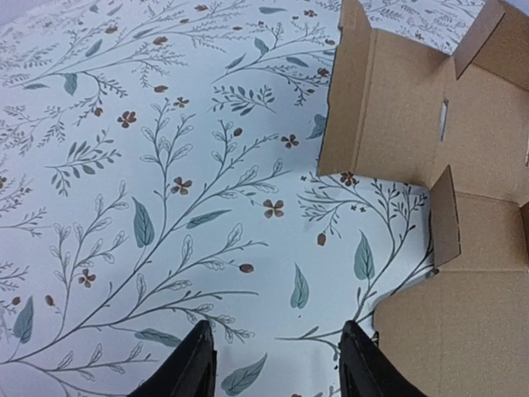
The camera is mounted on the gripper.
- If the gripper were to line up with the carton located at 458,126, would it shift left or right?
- Right, no doubt.
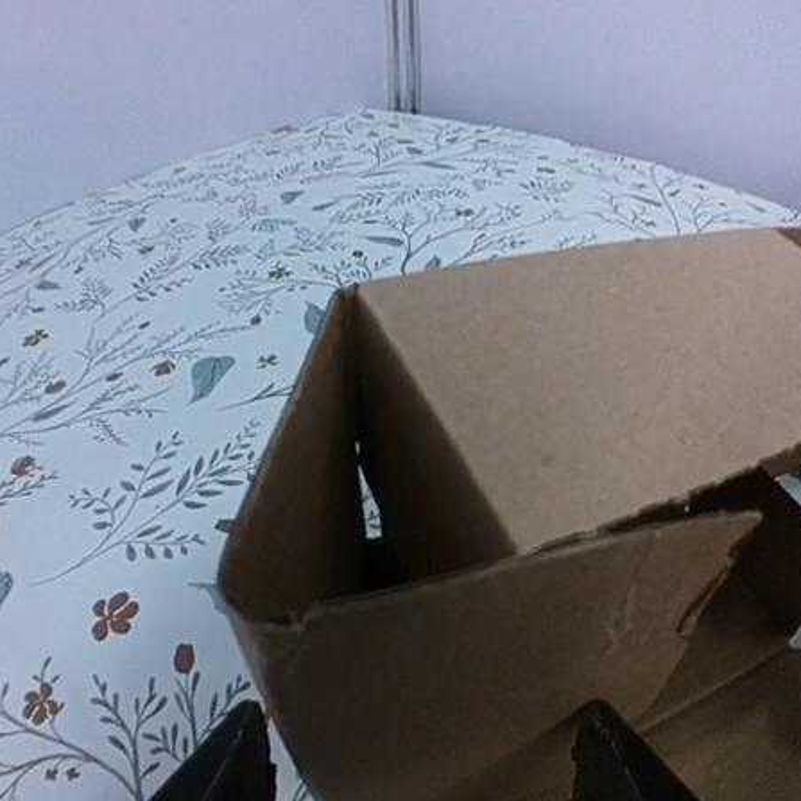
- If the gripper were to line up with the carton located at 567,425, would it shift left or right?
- Right, no doubt.
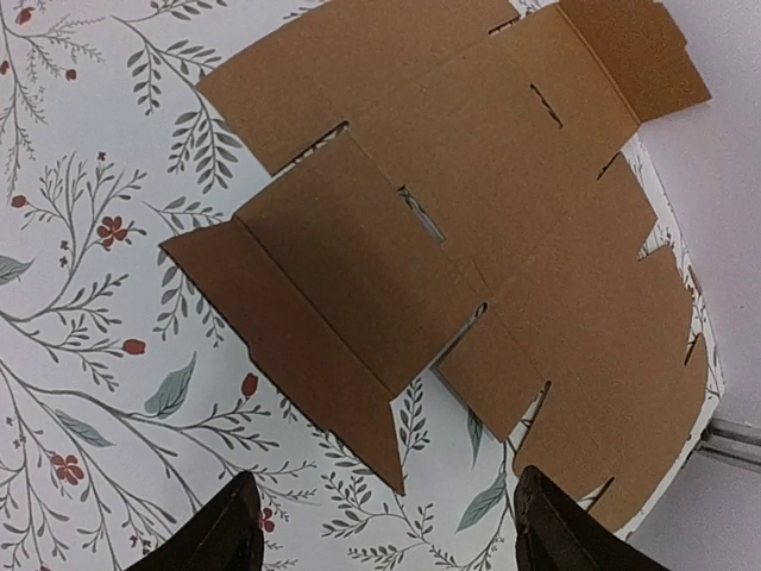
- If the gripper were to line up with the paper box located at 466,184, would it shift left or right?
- Right, no doubt.
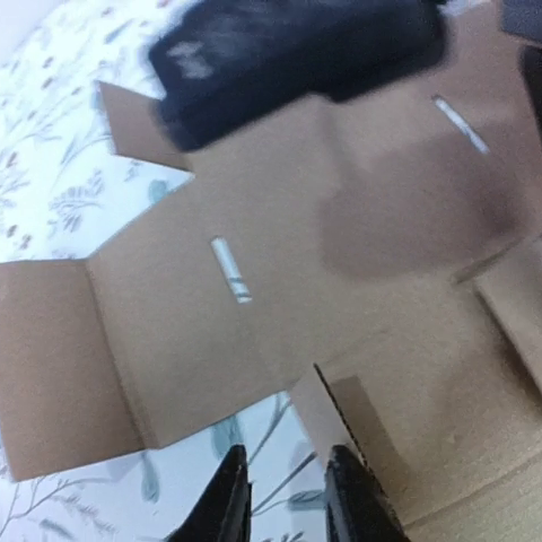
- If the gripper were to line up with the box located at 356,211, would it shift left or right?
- Right, no doubt.
